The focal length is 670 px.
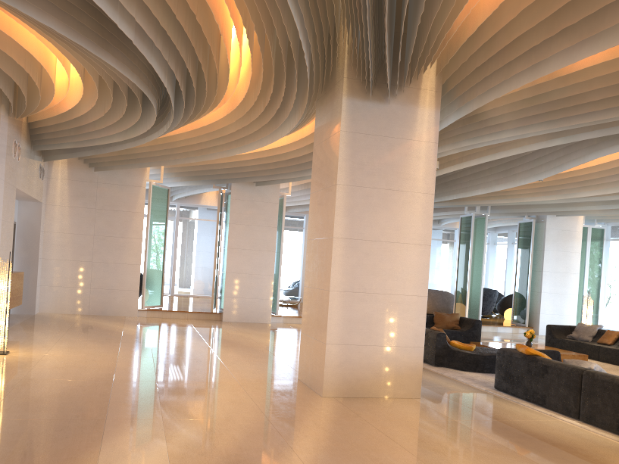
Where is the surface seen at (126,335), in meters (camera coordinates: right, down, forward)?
(-3.44, 1.96, 12.69)

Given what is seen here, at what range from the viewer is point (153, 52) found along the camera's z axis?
7227 mm

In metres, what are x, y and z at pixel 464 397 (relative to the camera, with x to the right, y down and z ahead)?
(1.95, 2.09, 8.29)

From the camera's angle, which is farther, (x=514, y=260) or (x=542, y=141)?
(x=514, y=260)

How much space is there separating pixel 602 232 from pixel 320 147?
48.4ft

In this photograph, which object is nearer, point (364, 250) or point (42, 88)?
point (364, 250)

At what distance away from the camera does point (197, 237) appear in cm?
2459

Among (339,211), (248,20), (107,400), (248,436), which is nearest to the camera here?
(248,436)

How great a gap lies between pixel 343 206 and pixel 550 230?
43.8ft

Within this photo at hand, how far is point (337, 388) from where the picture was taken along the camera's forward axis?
25.6 ft

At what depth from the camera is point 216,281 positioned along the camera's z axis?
1822cm

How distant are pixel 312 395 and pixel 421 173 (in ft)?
9.74

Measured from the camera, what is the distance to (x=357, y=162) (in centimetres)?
796

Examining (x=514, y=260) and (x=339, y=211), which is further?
(x=514, y=260)

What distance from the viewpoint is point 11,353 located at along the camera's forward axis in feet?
31.7

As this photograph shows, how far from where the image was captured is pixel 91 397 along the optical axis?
275 inches

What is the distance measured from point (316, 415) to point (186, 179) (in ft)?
40.1

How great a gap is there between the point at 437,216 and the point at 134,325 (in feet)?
39.9

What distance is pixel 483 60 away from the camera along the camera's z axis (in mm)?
7024

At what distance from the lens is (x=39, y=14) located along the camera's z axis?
610cm

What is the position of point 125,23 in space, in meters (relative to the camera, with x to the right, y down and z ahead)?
(-1.65, -1.88, 6.24)

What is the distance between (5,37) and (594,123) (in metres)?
7.20

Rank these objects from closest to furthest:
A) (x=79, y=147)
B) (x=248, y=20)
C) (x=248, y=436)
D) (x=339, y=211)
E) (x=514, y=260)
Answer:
1. (x=248, y=436)
2. (x=248, y=20)
3. (x=339, y=211)
4. (x=79, y=147)
5. (x=514, y=260)
